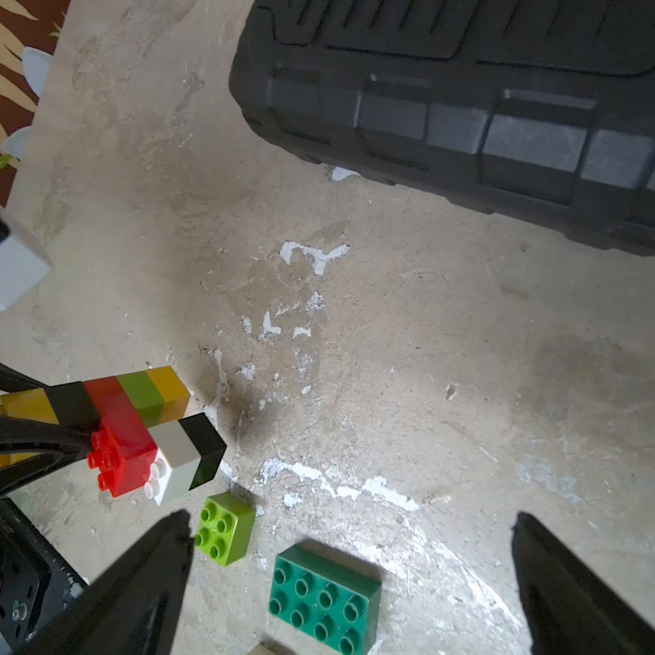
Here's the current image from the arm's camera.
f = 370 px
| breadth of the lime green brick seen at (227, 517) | 0.04 m |
